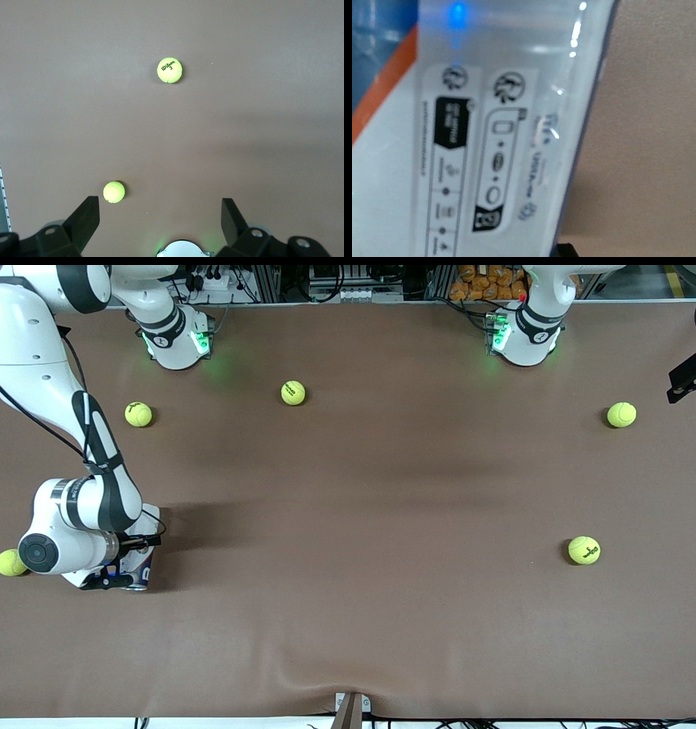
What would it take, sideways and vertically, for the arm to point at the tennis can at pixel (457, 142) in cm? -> right by 0.6; up by 6.6
